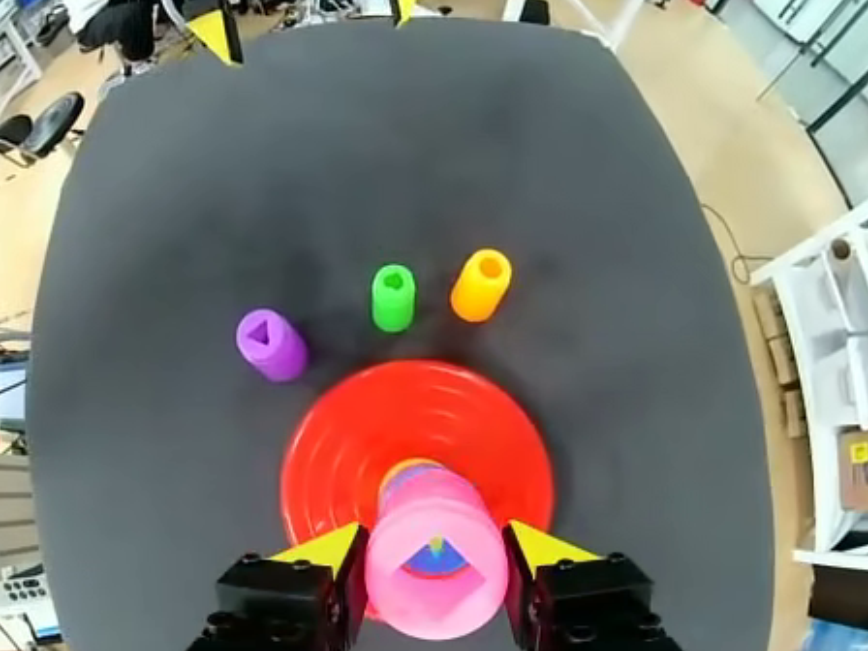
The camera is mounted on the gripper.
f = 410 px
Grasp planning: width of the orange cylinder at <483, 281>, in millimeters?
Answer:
28
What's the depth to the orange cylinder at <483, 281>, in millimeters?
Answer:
234
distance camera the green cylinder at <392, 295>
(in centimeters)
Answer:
23
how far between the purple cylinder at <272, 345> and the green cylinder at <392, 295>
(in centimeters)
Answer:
7
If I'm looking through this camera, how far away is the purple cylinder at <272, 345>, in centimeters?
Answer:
21
